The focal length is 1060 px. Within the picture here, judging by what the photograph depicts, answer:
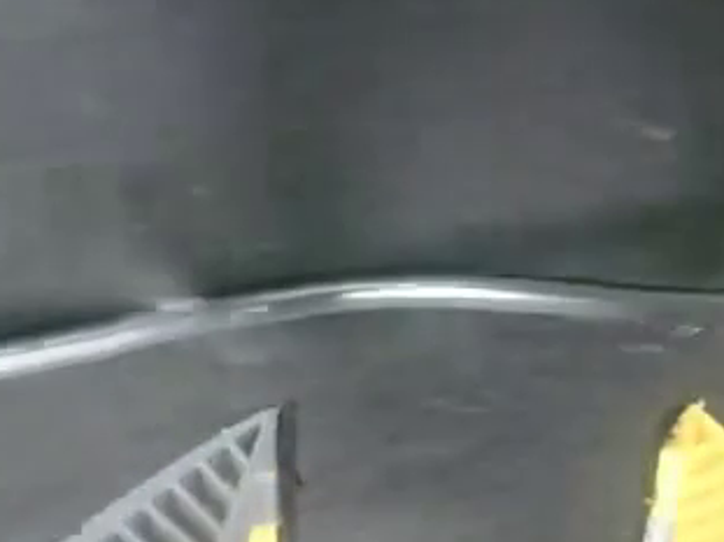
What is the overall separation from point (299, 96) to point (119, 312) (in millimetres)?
38

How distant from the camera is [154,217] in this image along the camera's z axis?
129 mm

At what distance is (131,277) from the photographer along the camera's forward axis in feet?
0.439

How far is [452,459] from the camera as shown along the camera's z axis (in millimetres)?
156

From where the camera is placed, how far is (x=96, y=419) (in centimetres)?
14.7

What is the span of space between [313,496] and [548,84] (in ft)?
0.238

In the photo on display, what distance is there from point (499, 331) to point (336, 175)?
0.033m

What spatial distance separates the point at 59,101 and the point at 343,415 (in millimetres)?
58

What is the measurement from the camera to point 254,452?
0.118 meters

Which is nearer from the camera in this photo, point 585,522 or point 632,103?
point 632,103

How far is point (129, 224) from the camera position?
0.129m

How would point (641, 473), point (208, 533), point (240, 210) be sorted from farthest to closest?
point (641, 473)
point (240, 210)
point (208, 533)

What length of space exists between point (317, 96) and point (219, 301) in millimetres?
31

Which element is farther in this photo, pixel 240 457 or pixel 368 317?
pixel 368 317

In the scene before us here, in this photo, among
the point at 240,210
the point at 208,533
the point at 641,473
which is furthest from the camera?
the point at 641,473

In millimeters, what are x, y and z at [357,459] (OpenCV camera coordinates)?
(-1, 28, 155)

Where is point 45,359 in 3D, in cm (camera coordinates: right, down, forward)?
(-4.1, 1.2, 13.9)

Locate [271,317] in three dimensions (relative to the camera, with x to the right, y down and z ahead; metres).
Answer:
(-0.012, 0.006, 0.137)

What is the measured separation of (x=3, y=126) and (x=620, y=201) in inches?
2.90

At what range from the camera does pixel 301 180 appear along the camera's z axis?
12.7 cm

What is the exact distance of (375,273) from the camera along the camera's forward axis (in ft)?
0.444

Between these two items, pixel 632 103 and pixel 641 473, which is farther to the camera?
pixel 641 473

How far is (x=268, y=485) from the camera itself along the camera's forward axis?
11.5 centimetres
